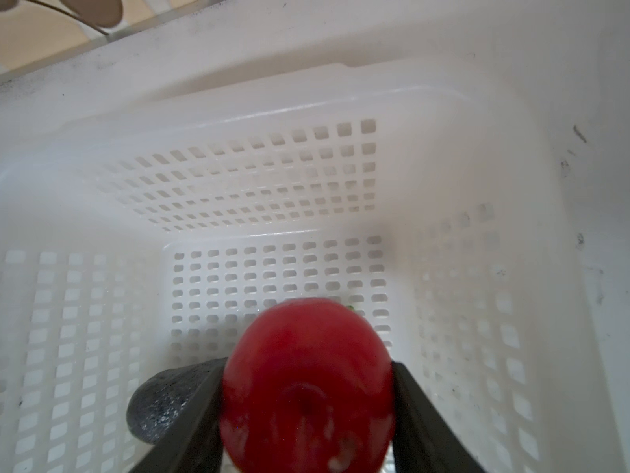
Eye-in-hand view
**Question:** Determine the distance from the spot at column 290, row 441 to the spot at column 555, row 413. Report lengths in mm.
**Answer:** The estimated distance from the spot at column 555, row 413 to the spot at column 290, row 441 is 79 mm.

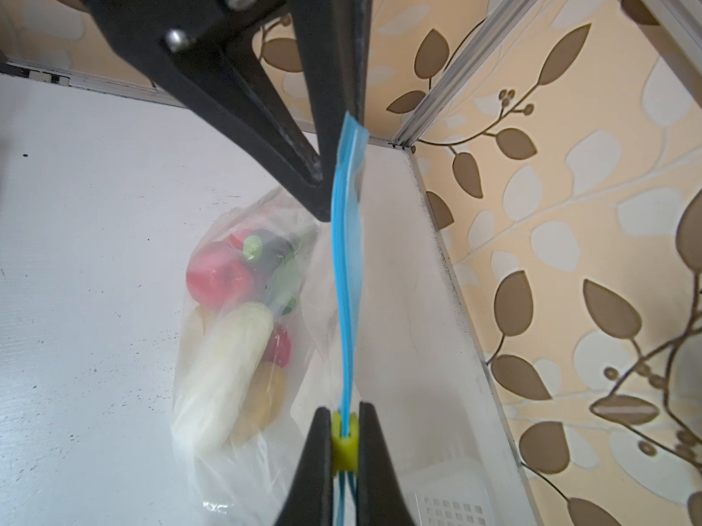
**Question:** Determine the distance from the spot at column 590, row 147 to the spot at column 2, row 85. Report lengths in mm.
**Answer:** The estimated distance from the spot at column 2, row 85 to the spot at column 590, row 147 is 783 mm.

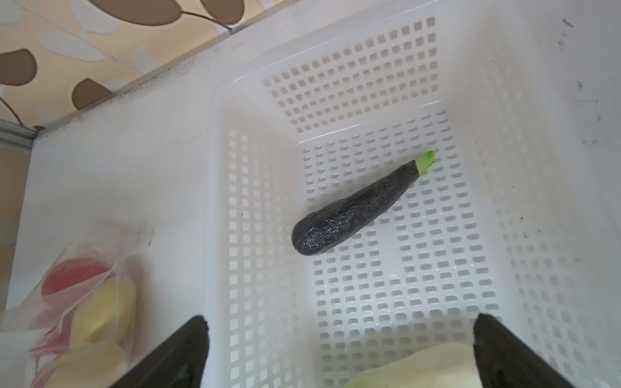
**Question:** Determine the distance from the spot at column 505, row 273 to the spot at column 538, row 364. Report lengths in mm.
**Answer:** The estimated distance from the spot at column 538, row 364 to the spot at column 505, row 273 is 185 mm.

